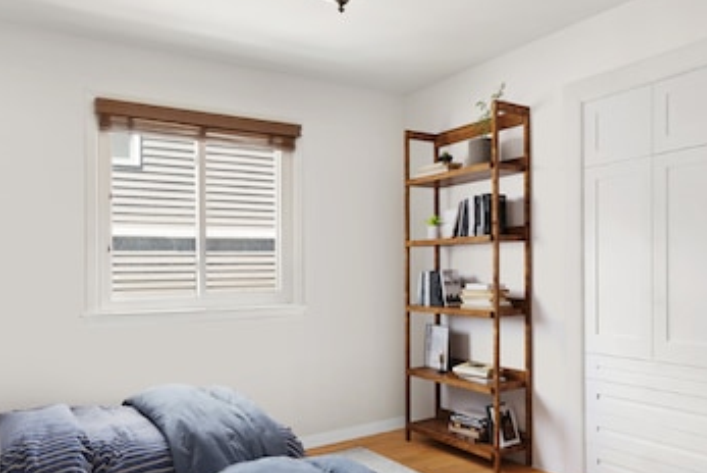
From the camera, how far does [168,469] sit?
2595mm

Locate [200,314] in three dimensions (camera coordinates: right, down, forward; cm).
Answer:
(-103, 53, 406)

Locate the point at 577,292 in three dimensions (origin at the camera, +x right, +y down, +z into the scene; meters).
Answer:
(1.33, 0.34, 3.69)

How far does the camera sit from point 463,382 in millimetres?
4098

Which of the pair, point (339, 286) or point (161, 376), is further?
point (339, 286)

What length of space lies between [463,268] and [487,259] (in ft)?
0.85

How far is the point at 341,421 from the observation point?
4.62 m

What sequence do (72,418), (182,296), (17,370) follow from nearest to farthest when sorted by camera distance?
1. (72,418)
2. (17,370)
3. (182,296)

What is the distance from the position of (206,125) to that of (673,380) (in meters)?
3.17

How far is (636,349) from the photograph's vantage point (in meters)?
3.37

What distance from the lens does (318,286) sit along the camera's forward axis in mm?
4576

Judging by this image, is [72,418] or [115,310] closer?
[72,418]

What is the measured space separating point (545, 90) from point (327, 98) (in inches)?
63.2

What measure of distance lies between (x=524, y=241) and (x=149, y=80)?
2631 mm

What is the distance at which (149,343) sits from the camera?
387cm

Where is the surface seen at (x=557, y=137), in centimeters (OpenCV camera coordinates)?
(124, -59, 385)

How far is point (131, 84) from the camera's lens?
394 centimetres

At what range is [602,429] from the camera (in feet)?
11.6

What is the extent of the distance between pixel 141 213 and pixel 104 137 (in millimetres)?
511

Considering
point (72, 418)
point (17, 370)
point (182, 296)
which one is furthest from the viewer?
point (182, 296)

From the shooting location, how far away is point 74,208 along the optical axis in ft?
12.2

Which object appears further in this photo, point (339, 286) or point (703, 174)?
point (339, 286)

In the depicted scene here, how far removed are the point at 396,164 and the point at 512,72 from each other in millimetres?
1206
